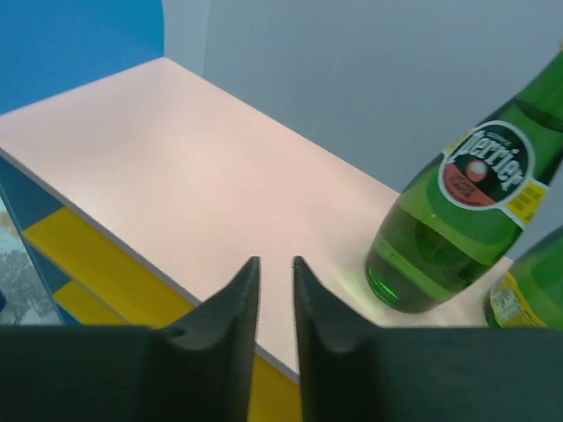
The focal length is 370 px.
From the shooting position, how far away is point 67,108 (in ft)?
1.020

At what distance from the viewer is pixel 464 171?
182mm

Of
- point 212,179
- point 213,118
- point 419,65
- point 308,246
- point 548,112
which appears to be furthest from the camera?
point 419,65

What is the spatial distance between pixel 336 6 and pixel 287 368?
583 millimetres

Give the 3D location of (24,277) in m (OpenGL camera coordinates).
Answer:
(-0.438, -0.113, -0.613)

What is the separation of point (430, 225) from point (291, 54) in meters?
0.598

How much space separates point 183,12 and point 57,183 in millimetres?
689

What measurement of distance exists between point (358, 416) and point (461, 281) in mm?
195

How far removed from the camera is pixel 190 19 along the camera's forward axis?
0.824 m

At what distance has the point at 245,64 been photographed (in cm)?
82.0

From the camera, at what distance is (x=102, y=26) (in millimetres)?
322

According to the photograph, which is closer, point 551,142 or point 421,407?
point 421,407

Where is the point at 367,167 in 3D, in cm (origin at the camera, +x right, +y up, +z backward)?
(15.7, 8.0, -67.1)

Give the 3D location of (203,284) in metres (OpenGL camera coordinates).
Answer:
(-0.049, -0.047, -0.231)

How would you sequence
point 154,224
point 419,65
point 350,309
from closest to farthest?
point 350,309, point 154,224, point 419,65

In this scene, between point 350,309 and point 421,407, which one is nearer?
point 421,407

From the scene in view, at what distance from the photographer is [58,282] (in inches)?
18.17

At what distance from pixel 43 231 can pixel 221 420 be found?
1.268 feet

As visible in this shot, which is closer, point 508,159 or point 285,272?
point 508,159

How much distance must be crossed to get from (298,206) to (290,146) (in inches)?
3.04

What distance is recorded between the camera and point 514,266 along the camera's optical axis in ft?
0.819

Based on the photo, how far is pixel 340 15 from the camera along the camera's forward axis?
599mm

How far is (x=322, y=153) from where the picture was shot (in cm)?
35.7
